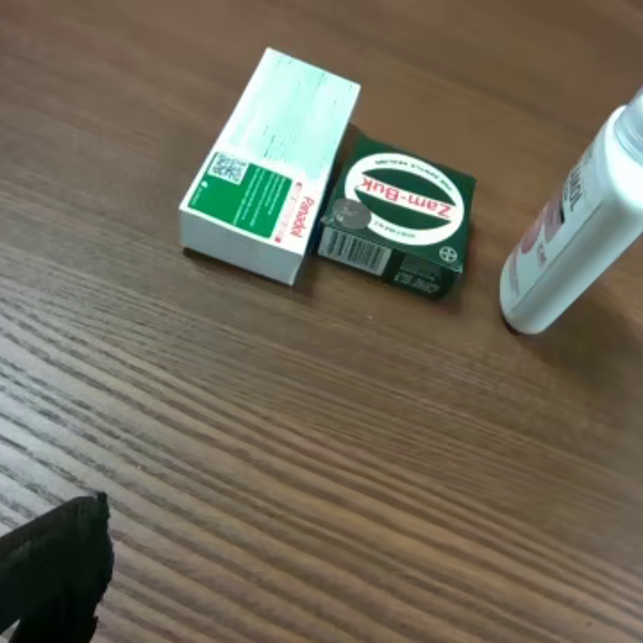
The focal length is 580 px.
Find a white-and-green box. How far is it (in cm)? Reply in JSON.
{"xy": [254, 197], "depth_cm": 23.6}
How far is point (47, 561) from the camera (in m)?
0.078
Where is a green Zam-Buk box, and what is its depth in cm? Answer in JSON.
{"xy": [397, 217], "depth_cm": 25.6}
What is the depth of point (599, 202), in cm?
20.6
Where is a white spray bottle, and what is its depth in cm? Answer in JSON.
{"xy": [624, 181], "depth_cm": 20.0}
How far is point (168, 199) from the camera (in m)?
0.255
